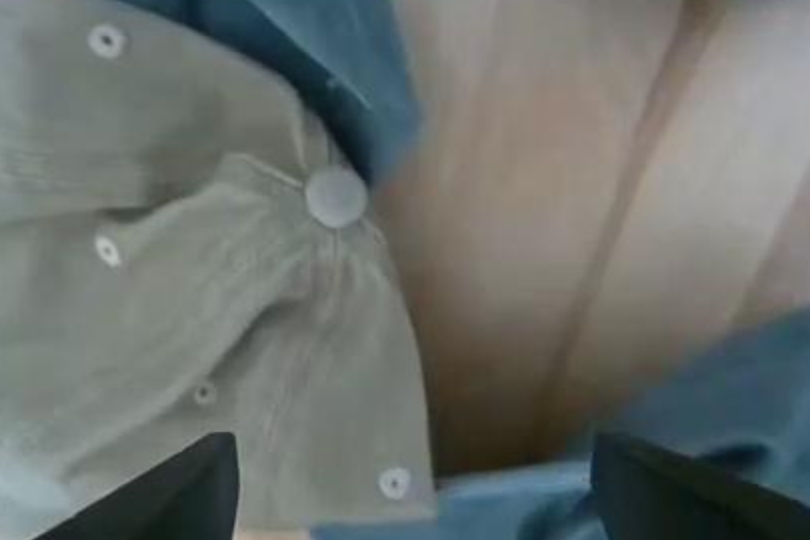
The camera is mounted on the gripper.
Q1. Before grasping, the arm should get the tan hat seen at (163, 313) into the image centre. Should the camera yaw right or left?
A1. left

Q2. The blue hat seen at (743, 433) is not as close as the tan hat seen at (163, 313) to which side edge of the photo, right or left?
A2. left

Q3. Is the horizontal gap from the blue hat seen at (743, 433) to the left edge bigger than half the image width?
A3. yes

